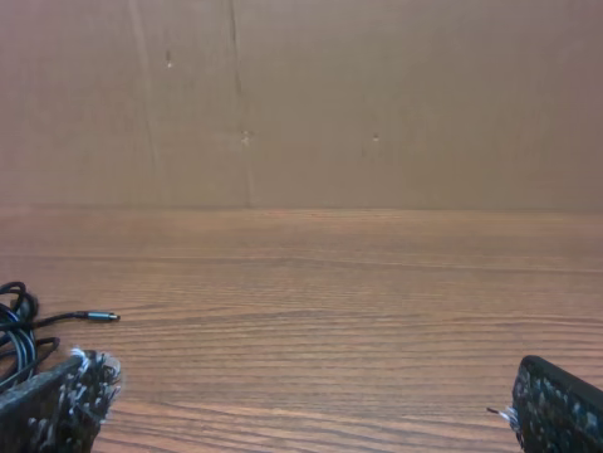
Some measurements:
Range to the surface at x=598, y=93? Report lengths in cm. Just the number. 51.8
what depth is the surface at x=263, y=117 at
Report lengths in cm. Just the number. 59.5
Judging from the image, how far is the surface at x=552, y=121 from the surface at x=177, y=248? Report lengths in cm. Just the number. 53.4
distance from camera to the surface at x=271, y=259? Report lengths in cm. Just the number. 50.3
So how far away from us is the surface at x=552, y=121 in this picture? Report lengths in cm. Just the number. 54.0
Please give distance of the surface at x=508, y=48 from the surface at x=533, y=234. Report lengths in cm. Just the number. 24.4
